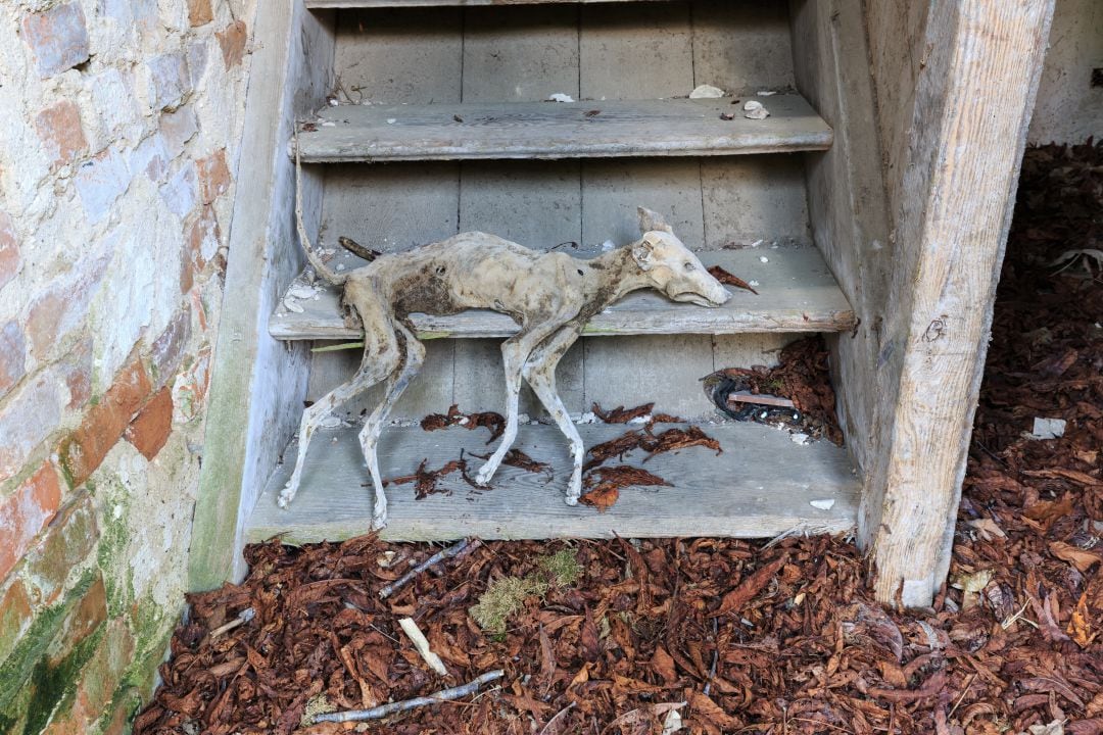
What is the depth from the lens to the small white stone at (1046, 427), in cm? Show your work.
Edges: (1032, 427), (1065, 429)
Actual size across the view ≈ 8.4 cm
Size in the image = √((1065 − 1032)² + (429 − 427)²) = 33 px
Focal length ≈ 940 px
Distance from the camera = focal length × actual size ÷ size in the image = 940 × 8.4 ÷ 33 = 239.3 cm
